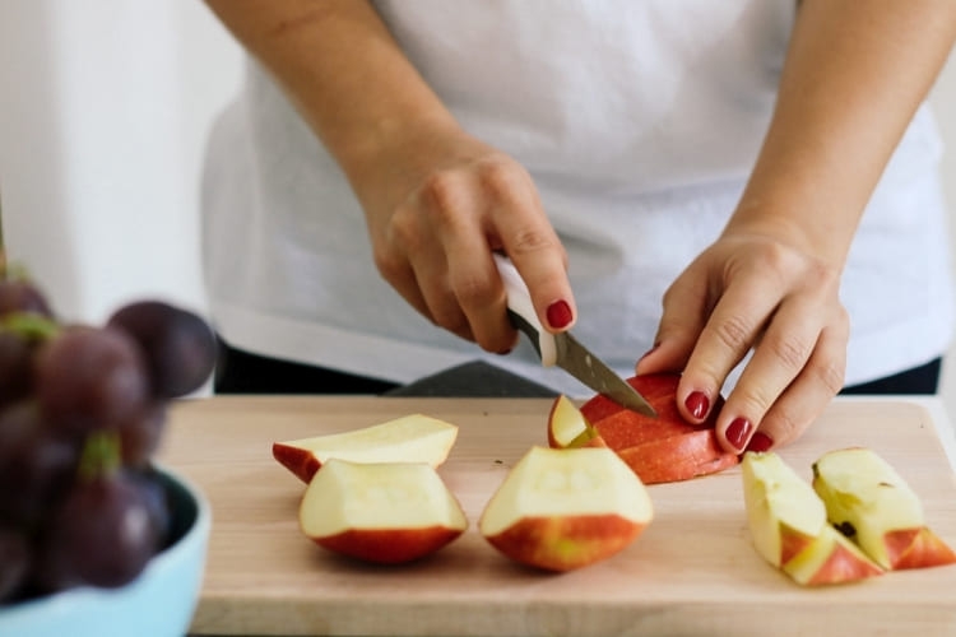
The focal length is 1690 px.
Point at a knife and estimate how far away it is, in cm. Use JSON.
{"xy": [564, 345], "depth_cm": 64.5}
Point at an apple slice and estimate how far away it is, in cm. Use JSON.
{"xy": [371, 445], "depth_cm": 61.1}
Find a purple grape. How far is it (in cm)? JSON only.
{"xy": [98, 529], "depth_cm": 40.3}
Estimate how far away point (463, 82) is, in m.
0.748
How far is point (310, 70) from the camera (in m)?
0.708
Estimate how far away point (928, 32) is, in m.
0.681
